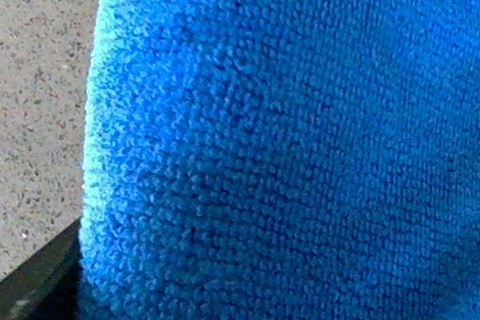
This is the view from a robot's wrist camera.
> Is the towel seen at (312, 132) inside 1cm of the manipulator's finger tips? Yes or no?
no
